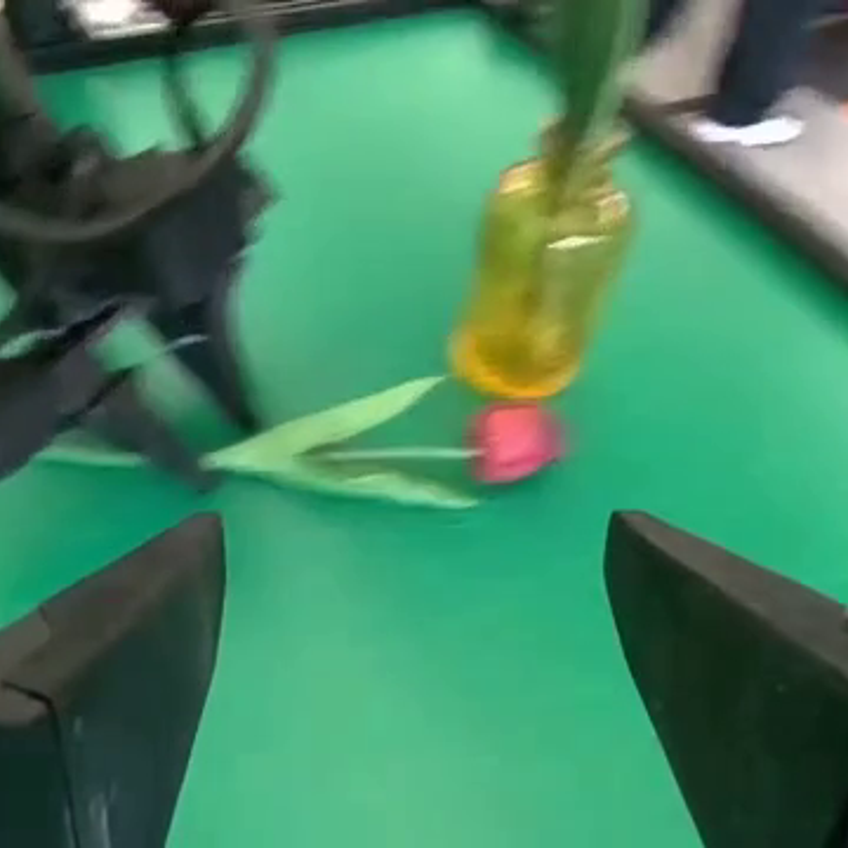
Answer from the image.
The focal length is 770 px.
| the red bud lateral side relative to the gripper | right |
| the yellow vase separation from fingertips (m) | 0.246 |
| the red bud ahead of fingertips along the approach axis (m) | 0.212 |
